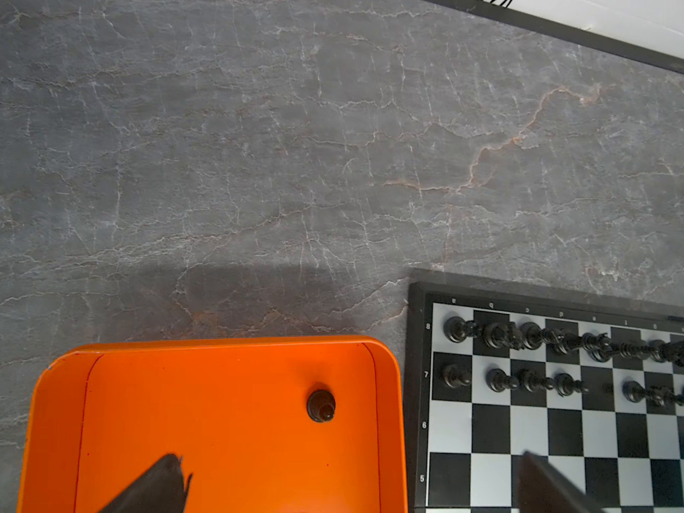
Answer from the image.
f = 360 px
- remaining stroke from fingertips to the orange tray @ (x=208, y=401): 0.111 m
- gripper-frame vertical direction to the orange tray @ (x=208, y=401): Down
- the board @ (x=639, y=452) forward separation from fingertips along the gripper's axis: 0.129 m
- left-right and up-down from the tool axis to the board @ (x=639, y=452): 0.230 m right, 0.164 m down
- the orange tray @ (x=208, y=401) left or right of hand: Left
